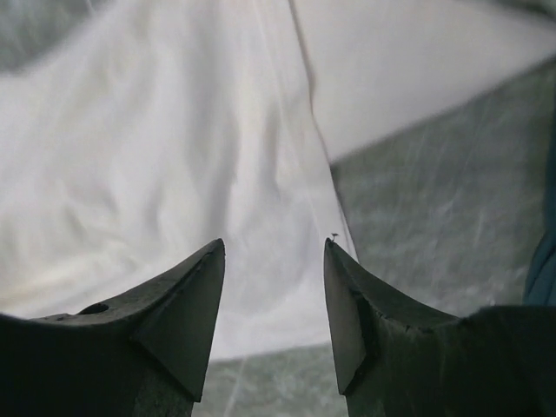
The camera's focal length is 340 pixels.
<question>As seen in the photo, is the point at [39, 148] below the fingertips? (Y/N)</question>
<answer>N.</answer>
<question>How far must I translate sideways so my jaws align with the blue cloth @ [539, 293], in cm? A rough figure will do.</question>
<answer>Probably 18 centimeters to the right.</answer>
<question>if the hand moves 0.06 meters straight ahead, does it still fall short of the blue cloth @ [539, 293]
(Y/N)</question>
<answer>N</answer>
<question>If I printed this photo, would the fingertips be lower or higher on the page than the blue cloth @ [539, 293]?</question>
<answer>The fingertips are higher in the photo.</answer>
